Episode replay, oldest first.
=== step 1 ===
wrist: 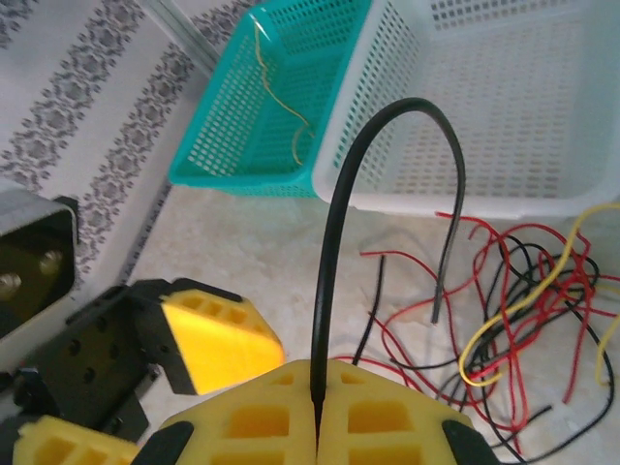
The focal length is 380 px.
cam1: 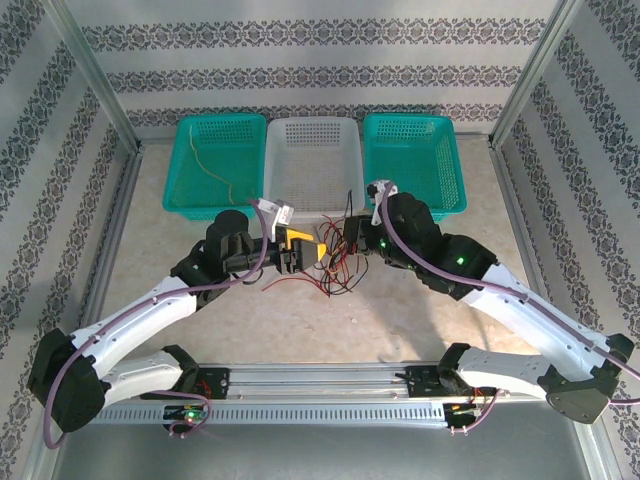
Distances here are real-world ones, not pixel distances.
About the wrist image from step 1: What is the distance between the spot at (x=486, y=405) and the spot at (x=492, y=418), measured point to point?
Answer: ~1.4 centimeters
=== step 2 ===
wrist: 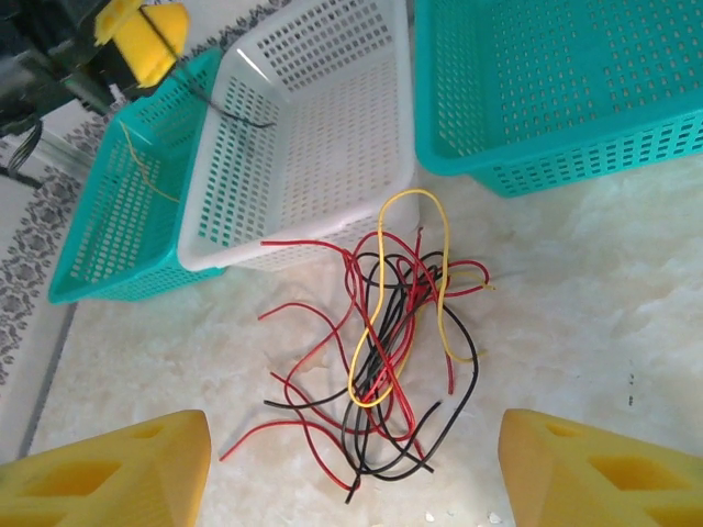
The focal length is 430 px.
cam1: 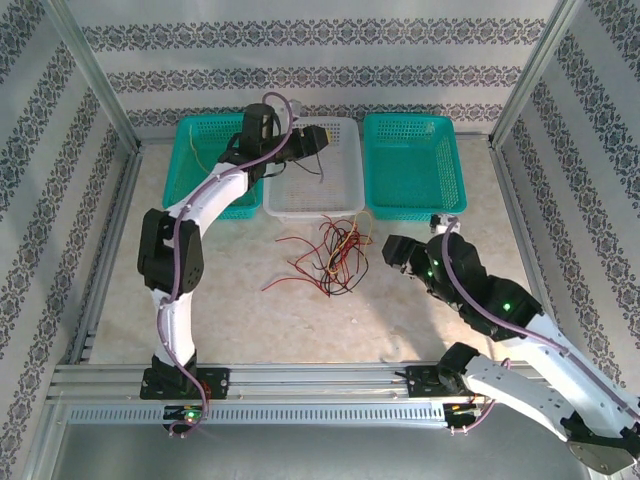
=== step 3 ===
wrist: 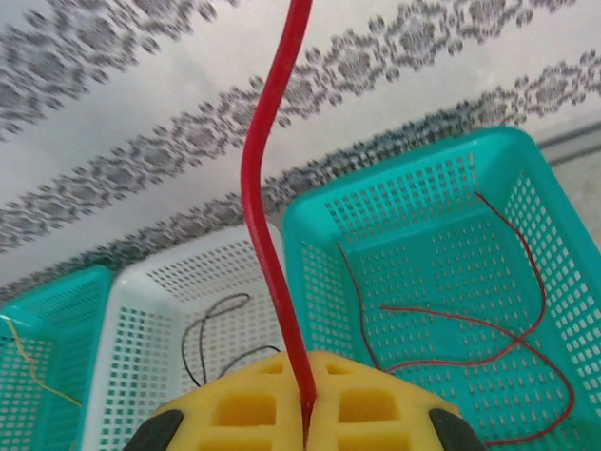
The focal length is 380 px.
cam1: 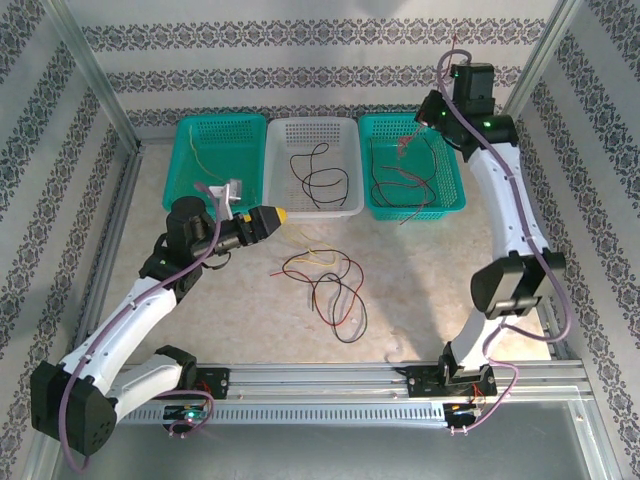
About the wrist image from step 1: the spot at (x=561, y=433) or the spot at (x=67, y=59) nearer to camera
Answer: The spot at (x=561, y=433)
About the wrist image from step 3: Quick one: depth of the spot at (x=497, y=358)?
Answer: ~36.4 centimeters
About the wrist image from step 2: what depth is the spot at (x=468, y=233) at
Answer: ~39.5 centimeters
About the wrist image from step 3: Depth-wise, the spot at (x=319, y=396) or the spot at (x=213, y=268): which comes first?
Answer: The spot at (x=319, y=396)
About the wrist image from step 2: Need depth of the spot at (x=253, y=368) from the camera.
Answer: ~46.6 centimeters
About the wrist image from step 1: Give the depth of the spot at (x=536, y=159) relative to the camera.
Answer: ~38.9 centimeters
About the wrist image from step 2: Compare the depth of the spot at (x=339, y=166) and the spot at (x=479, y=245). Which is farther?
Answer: The spot at (x=339, y=166)
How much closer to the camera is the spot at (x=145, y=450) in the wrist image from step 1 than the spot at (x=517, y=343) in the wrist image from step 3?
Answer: 30.6 centimeters
